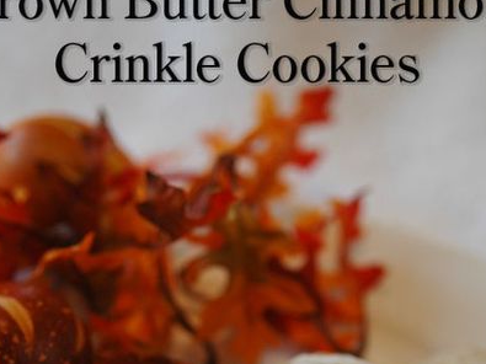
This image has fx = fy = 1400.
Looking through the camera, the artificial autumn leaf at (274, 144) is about 0.480 m away.
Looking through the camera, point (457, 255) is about 0.477 m away.
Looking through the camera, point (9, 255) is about 0.443 m away.
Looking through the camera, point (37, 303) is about 0.399 m away.
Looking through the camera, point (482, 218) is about 0.518 m away.
